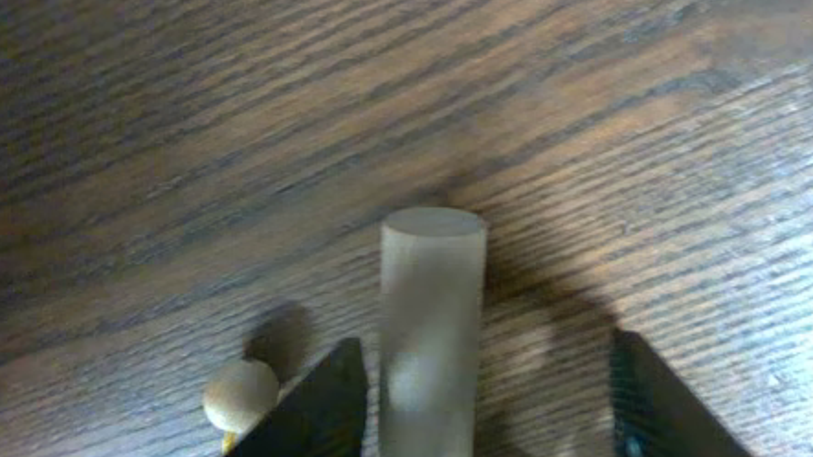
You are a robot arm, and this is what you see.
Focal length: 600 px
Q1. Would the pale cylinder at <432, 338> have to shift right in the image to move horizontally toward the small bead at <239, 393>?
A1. no

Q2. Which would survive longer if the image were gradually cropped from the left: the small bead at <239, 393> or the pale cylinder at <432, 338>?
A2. the pale cylinder

